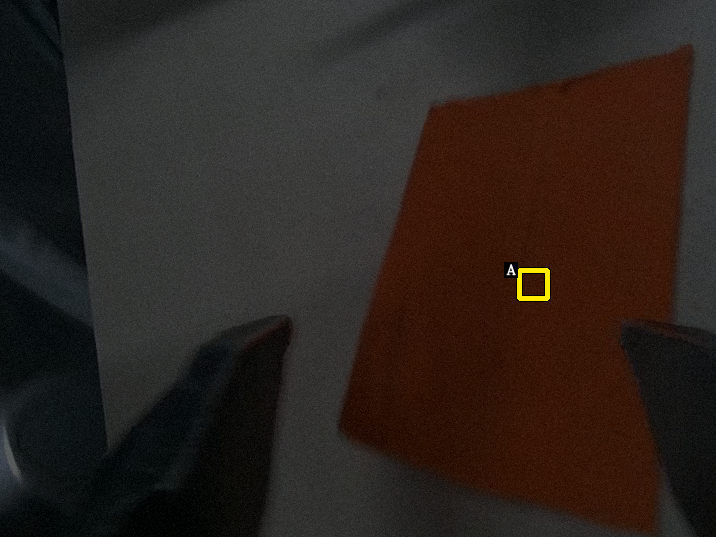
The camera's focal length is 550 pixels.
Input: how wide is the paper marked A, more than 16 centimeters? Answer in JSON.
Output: {"result": false}
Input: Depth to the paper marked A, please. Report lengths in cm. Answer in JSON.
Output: {"result_cm": 13.3}
